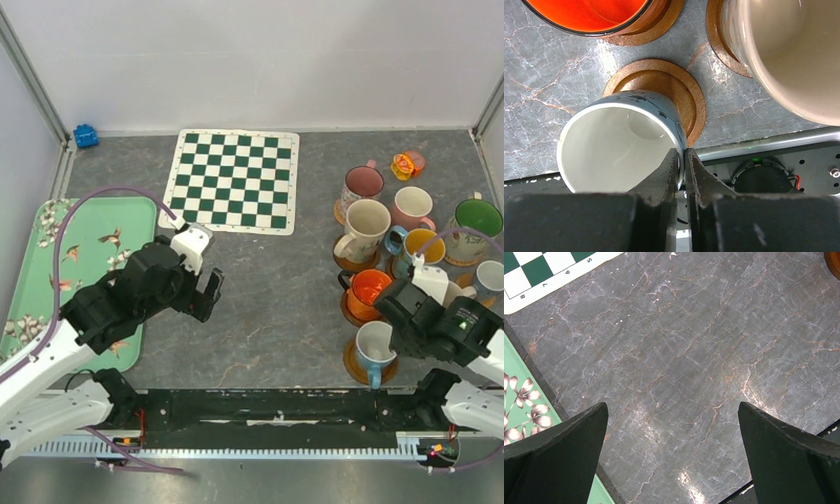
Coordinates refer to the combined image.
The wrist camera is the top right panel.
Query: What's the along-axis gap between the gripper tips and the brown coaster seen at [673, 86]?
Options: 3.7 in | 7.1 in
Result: 3.7 in
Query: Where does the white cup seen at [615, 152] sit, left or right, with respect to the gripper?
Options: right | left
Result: left
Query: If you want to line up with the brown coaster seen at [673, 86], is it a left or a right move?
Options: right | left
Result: left
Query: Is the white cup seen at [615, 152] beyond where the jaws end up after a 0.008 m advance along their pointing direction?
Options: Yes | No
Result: Yes
